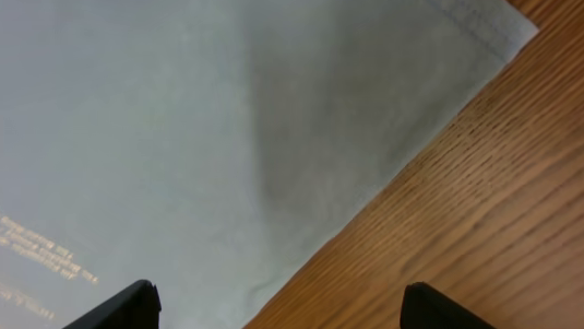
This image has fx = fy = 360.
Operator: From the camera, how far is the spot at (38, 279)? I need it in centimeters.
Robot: I'd estimate 24.1 cm.
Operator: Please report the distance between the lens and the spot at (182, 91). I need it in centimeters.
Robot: The spot at (182, 91) sits about 17.3 cm away.
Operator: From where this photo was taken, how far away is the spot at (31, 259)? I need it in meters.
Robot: Maybe 0.234 m.
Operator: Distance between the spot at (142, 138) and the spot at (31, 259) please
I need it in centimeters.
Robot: Roughly 13.6 cm.
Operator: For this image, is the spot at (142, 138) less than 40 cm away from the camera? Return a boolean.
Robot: True
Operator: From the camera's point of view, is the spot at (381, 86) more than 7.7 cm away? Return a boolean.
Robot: True
